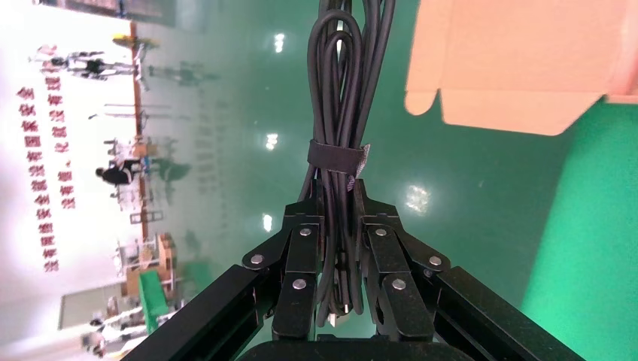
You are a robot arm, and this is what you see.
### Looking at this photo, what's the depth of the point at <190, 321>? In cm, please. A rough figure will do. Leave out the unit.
8

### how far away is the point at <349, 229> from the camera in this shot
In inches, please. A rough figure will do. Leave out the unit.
6

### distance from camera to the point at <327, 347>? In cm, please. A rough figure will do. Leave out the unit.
7

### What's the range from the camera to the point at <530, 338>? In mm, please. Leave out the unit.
79

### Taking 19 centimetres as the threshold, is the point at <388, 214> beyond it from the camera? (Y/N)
N.

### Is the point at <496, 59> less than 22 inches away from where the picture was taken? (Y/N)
Y.

